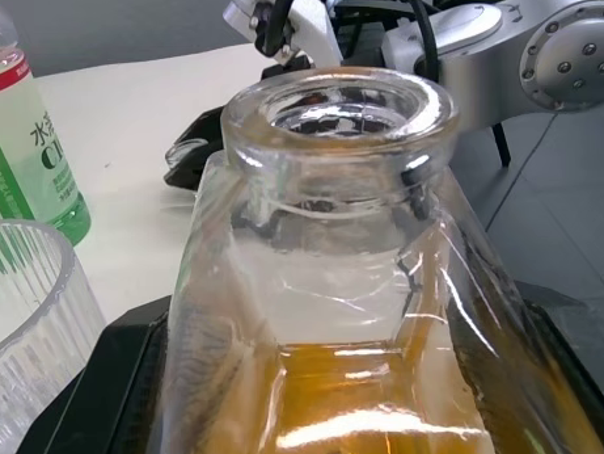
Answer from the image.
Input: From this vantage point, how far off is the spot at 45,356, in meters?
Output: That's 0.104 m.
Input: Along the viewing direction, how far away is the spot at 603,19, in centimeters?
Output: About 24.7 cm from the camera.
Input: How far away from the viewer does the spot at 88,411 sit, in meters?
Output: Close to 0.063 m.
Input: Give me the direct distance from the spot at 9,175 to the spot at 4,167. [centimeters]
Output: Just about 0.5 cm.
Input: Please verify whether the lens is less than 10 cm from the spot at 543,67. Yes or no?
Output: no
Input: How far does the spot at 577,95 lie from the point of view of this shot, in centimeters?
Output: Depth: 26.8 cm.
